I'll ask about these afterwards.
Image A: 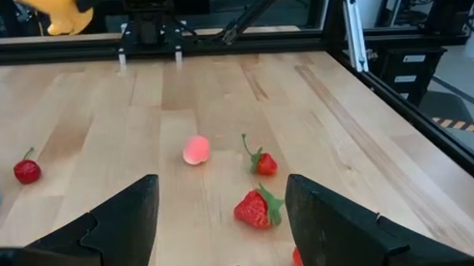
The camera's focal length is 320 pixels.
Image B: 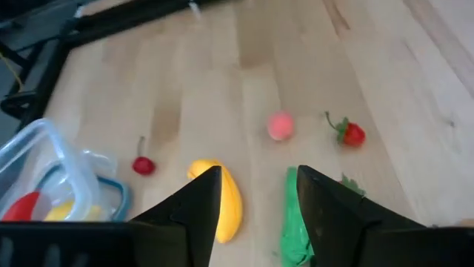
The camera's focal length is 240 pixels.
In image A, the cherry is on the left.
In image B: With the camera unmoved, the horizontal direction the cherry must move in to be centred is right.
